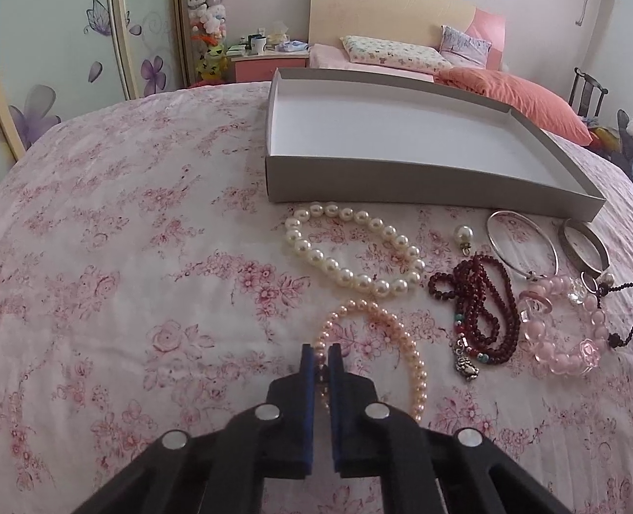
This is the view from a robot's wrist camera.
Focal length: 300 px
- Guess how far pixel [522, 74] is from the lens. Give it in m. Number only.
= 1.829
- does pixel [306, 28] sit further than 1.1 meters away from the lens
Write 1 for yes and 0 for no.
= 1
- Is pixel [200, 409] further away from the camera than pixel [393, 91]? Write 1 for yes and 0 for no.
= 0
